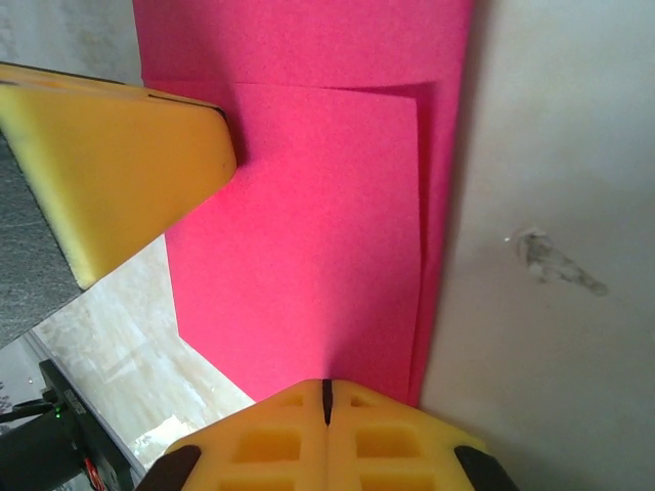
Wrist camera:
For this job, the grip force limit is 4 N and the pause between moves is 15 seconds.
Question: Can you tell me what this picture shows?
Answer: Bright pink paper-like sheets lie on a pale, marked surface, with yellow gripper parts at the bottom and a larger yellow piece at the left, plus a black device with wires in the lower left corner.

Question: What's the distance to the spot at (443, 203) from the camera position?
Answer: It's about 6.1 centimeters away.

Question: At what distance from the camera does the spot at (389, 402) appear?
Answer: 7.8 centimeters.

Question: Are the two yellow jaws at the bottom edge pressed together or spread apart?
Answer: The two yellow jaws are pressed together, or very nearly so.

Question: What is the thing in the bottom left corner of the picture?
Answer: A black device with wires

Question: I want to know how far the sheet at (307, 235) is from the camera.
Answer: Approximately 8.3 centimeters.

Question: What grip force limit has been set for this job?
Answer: The grip force limit is set to 4 N.

